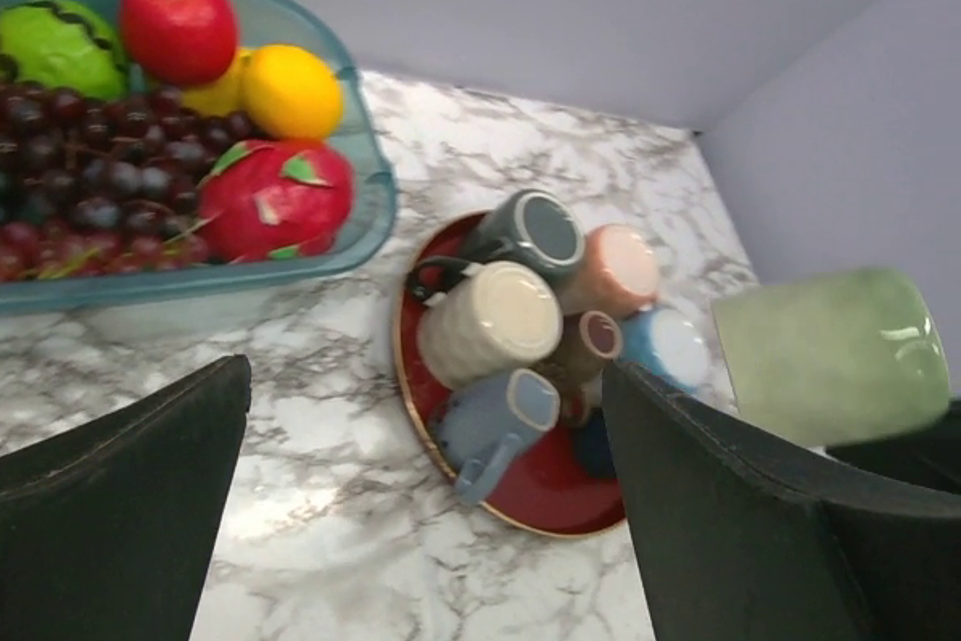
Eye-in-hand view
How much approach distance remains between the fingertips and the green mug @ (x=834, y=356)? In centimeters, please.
8.5 cm
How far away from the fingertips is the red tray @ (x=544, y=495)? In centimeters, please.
41.2 cm
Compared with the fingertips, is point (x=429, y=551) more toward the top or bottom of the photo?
bottom
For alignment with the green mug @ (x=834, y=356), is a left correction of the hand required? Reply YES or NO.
NO
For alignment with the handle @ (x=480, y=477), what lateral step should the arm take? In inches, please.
right by 1.1 in
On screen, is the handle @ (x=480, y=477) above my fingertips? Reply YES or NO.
NO
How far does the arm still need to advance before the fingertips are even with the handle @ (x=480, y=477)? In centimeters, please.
10.0 cm
